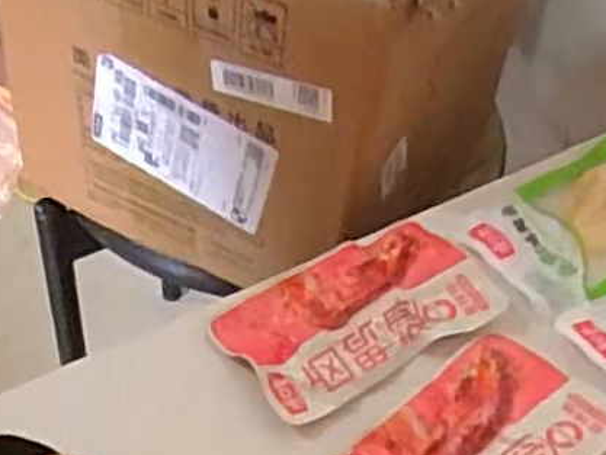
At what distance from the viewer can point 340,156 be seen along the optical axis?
1.740 feet

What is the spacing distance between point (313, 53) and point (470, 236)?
0.126 metres

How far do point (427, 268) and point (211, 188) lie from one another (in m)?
0.160

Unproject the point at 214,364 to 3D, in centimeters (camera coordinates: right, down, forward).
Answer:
(-4.2, 6.5, 44.4)

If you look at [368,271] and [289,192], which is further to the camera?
[289,192]

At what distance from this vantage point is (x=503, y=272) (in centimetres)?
49.3

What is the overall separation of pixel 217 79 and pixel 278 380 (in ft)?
0.593

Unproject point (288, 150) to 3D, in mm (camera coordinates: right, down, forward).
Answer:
(-9, -43, 544)

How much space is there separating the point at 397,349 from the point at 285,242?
15.1 centimetres

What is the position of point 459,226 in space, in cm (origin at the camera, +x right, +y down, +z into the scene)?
(8.3, 0.0, 51.8)

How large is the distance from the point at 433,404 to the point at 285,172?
182mm

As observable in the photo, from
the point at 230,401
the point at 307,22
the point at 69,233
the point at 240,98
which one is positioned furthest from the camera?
the point at 69,233

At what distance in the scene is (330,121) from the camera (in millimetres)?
514

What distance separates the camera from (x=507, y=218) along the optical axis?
51.9 cm

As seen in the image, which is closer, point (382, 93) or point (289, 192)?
point (382, 93)

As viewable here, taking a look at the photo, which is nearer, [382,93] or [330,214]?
[382,93]

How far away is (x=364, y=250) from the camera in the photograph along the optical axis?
0.497 metres

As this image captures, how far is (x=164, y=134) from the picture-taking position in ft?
1.893

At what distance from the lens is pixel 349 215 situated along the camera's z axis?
0.561 meters

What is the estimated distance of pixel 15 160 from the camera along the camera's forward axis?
73.1 cm

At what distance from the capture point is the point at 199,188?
1.935ft

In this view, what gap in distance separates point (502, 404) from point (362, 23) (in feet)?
0.625

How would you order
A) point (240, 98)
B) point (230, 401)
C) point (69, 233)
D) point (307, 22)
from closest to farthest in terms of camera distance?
point (230, 401)
point (307, 22)
point (240, 98)
point (69, 233)
